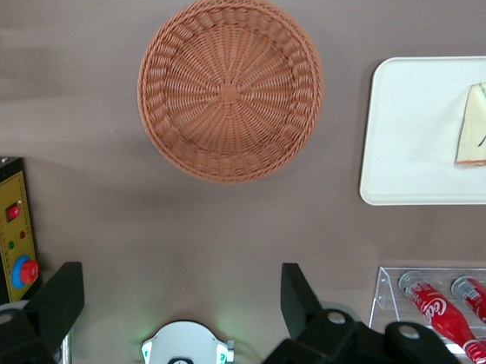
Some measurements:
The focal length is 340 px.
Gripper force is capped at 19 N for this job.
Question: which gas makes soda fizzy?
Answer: Carbon dioxide makes soda fizzy.

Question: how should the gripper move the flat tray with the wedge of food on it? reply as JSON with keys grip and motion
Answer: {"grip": "pinch the rim, clear of the food", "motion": "keep it level and go slowly so the food doesn't slide"}

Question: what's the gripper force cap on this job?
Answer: The gripper force is capped at 19 N.

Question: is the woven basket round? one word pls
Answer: Yes

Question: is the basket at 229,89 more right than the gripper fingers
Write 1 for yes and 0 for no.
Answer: 1

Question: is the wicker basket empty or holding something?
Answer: The wicker basket is empty.

